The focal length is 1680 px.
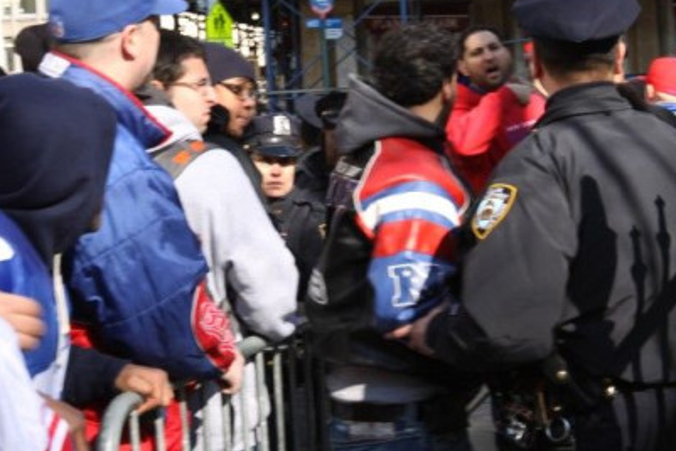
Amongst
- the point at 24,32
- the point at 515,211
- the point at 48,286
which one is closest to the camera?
the point at 48,286

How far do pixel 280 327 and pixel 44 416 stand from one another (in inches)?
75.2

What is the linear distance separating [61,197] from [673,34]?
1047 inches

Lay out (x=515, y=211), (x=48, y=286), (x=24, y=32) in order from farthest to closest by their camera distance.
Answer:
(x=24, y=32) → (x=515, y=211) → (x=48, y=286)

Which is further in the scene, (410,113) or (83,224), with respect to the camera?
(410,113)

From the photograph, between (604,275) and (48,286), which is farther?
(604,275)

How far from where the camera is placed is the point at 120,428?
12.1 feet

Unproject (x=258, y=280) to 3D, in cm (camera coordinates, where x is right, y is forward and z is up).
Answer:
(-22, 466, -15)

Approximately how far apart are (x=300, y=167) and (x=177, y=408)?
3.16m

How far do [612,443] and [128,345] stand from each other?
1296mm

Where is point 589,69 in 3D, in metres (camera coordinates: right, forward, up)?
(0.67, 4.51, 0.42)

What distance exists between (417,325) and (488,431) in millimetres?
5221

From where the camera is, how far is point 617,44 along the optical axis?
4623mm

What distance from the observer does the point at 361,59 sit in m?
28.2

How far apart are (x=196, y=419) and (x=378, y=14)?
26099 millimetres

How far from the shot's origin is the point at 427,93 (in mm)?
4719

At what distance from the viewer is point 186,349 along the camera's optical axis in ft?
13.3

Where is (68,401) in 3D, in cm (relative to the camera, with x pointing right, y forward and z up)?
(-64, 396, -42)

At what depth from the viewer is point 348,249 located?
462cm

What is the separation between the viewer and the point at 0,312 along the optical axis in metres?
3.13

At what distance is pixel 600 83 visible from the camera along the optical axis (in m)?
4.50

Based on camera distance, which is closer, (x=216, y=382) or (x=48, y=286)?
(x=48, y=286)

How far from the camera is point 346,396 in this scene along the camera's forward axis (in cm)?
468
